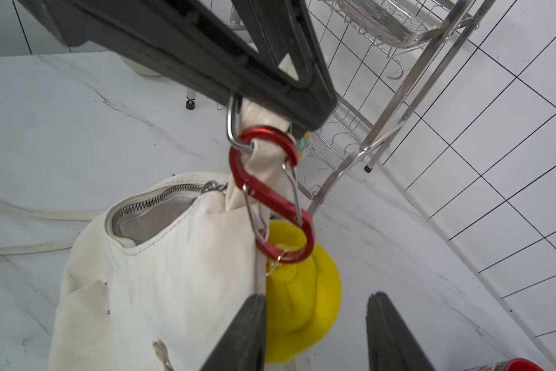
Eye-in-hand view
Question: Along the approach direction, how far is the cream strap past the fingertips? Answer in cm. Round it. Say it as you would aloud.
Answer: Twenty-two centimetres.

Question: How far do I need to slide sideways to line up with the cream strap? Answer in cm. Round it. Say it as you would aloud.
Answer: Left by thirty-two centimetres.

